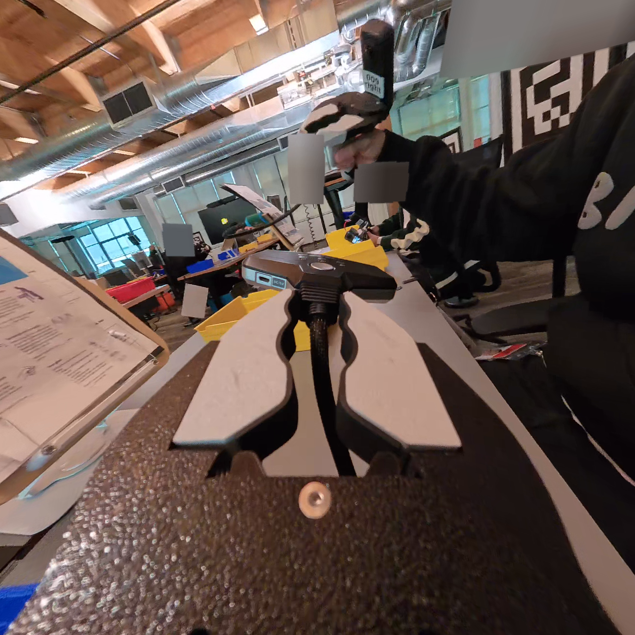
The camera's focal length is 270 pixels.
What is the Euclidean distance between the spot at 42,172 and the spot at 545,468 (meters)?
Just about 6.04 meters.
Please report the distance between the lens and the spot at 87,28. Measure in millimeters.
The spot at 87,28 sits about 2914 millimeters away.
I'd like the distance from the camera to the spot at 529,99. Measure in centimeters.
The depth is 58 centimeters.
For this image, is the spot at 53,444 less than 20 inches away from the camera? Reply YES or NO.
YES.
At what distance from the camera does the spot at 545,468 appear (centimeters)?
Estimated at 24 centimeters.
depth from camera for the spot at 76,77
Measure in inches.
132 inches from the camera.
